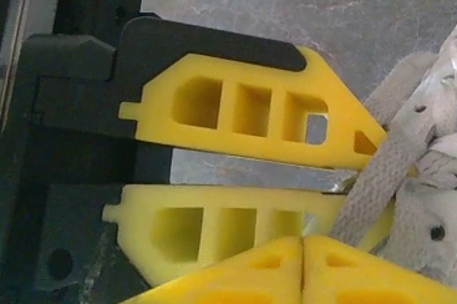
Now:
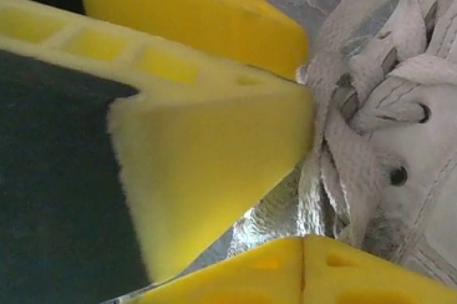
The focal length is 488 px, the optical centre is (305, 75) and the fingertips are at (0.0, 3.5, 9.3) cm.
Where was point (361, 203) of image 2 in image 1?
[411, 255]
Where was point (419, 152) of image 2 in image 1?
[454, 214]
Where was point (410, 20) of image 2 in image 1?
[447, 103]
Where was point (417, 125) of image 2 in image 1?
[453, 191]
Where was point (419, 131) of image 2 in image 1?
[454, 196]
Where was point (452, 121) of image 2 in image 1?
out of view
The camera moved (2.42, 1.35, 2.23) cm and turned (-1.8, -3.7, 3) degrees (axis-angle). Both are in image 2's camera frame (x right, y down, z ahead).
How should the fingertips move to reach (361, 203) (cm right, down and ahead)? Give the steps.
Same point in image 1: (411, 255)
Lens distortion: small
Corrected for the turn = (411, 255) rotated by (1.8, 3.7, -3) degrees = (452, 234)
Disparity in x = 452 − 361 = 91 px
Pixels from centre = 452 − 305 = 147 px
Depth = (focal length × move right − pixels from centre × move ahead) / disparity = (488 × 2.42 − 147 × 2.23) / 91 = (1180.96 − 327.81) / 91 = 853.15 / 91 = 9.4 cm
Right of the camera = (x − centre x) × depth / focal length = (361 − 305) × 9.4 / 488 = 1.1 cm
Down from the camera = (y − centre y) × depth / focal length = (203 − 75) × 9.4 / 488 = 2.5 cm
From the fingertips = (right, down, depth) − fingertips = (1.1, 2.5, 9.4) − (0.0, 3.5, 9.3) = (1.1, -1.0, 0.1) cm
Would the fingertips close on that exact spot? yes
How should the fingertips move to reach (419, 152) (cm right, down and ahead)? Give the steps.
Same point in image 1: (454, 214)
Lens distortion: small
Corrected for the turn = (454, 214) rotated by (1.8, 3.7, -3) degrees = (495, 192)
Disparity in x = 495 − 419 = 76 px
Pixels from centre = 495 − 305 = 190 px
Depth = (focal length × move right − pixels from centre × move ahead) / disparity = (488 × 2.42 − 190 × 2.23) / 76 = (1180.96 − 423.7) / 76 = 757.26 / 76 = 10.0 cm
Right of the camera = (x − centre x) × depth / focal length = (419 − 305) × 10.0 / 488 = 2.3 cm
Down from the camera = (y − centre y) × depth / focal length = (152 − 75) × 10.0 / 488 = 1.6 cm
From the fingertips = (right, down, depth) − fingertips = (2.3, 1.6, 10.0) − (0.0, 3.5, 9.3) = (2.3, -1.9, 0.7) cm
Would the fingertips close on that exact spot? maybe
